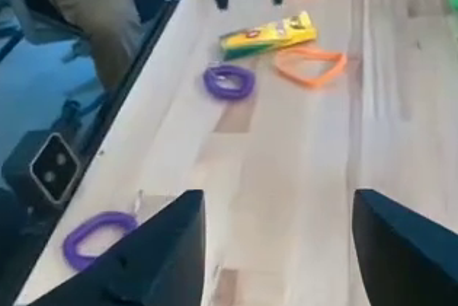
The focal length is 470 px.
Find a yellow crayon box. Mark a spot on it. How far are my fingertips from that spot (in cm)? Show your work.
Where the fingertips would meet: at (289, 205), depth ≈ 10.9 cm
Yellow crayon box: at (284, 32), depth ≈ 47.5 cm
Forward = object depth - fingertip depth = 47.5 - 10.9 = 36.6 cm
Right of the fingertips ≈ 3.0 cm
Down from the fingertips ≈ -11.1 cm
Distance = √(forward² + right² + down²) = √(36.6² + 3.0² + (-11.1)²) = 38.4 cm
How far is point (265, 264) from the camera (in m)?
0.306
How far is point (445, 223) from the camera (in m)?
0.305
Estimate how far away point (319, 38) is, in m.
0.485
